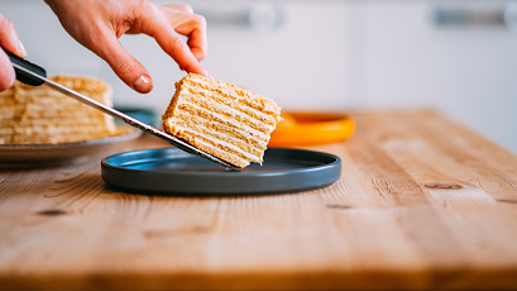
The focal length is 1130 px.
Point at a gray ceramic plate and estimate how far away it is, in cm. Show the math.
Location: (215, 176)
Endpoints: (104, 173), (339, 173)
Span in the image = 339 - 104 = 235 px
Actual span ~ 20.8 cm
Distance = focal length * actual span / span in the image = 1130 * 20.8 / 235 = 100.0 cm
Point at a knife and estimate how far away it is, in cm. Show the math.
Location: (41, 79)
Endpoints: (5, 51), (238, 167)
Span in the image = sqrt((238 - 5)**2 + (167 - 51)**2) = 260 px
Actual span ~ 24.1 cm
Distance = focal length * actual span / span in the image = 1130 * 24.1 / 260 = 104.7 cm
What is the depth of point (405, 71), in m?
2.280
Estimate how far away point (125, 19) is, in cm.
115.0
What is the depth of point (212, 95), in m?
1.055
